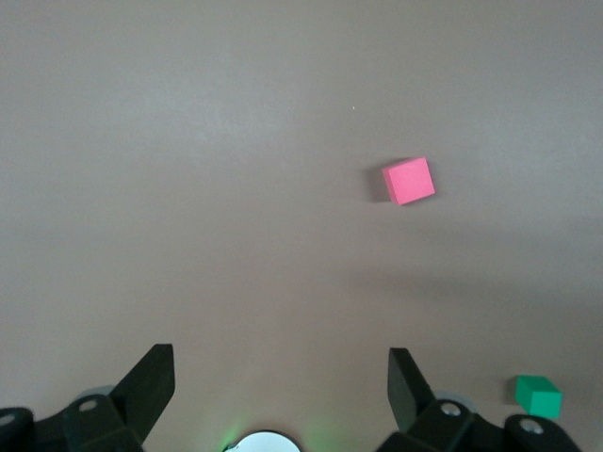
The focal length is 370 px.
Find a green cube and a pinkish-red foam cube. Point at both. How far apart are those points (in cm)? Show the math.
Green cube: pixel (537, 395), depth ≈ 62.7 cm
Pinkish-red foam cube: pixel (409, 181), depth ≈ 56.5 cm
Gap across the image ≈ 43.5 cm
Depth gap = 62.7 − 56.5 = 6.2 cm
Straight-line distance = √(gap across the image² + depth gap²) = √(43.5² + 6.2²) = 43.9 cm
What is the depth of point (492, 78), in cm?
58.5
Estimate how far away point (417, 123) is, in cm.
60.4
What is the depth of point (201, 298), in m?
0.684
